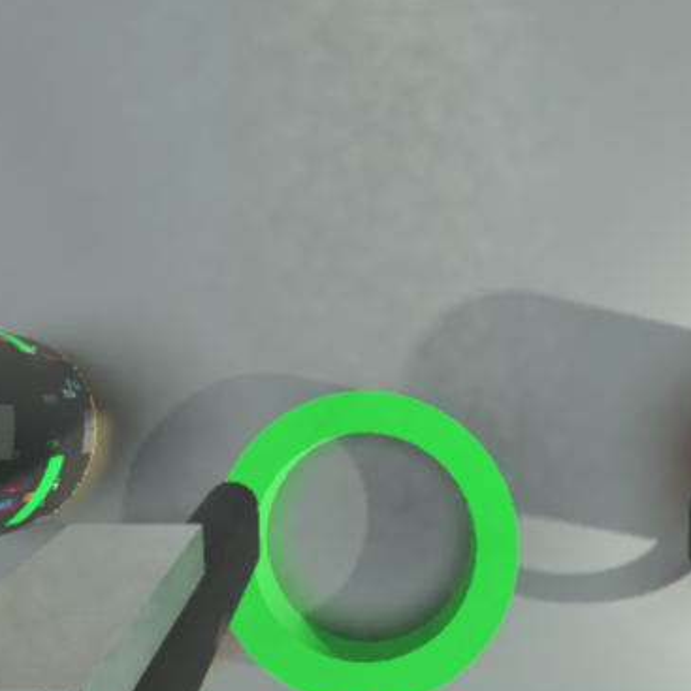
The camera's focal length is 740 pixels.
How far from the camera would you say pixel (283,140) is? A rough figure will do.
about 29 cm
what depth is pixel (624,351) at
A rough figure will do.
about 27 cm
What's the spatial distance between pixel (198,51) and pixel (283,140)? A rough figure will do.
about 5 cm
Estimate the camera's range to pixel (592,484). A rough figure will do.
about 27 cm
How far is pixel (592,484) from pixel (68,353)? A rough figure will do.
about 20 cm
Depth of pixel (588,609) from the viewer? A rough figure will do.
about 26 cm
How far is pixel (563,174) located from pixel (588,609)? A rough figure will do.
about 16 cm
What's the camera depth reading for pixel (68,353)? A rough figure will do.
about 29 cm
